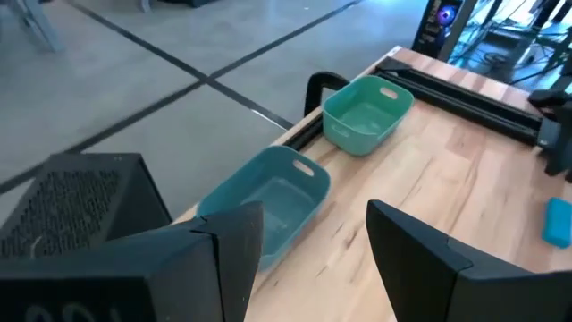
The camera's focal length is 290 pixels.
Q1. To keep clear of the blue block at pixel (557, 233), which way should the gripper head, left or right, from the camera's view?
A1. Left

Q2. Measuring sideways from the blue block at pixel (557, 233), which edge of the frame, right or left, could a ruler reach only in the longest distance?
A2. Left

